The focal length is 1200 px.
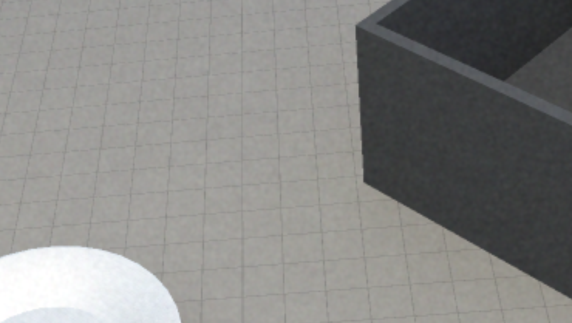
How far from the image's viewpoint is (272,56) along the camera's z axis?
122.6 centimetres

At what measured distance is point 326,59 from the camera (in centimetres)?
121.4

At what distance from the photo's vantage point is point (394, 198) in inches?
41.32

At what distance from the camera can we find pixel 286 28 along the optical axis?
49.65 inches

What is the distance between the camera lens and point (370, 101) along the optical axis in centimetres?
99.9
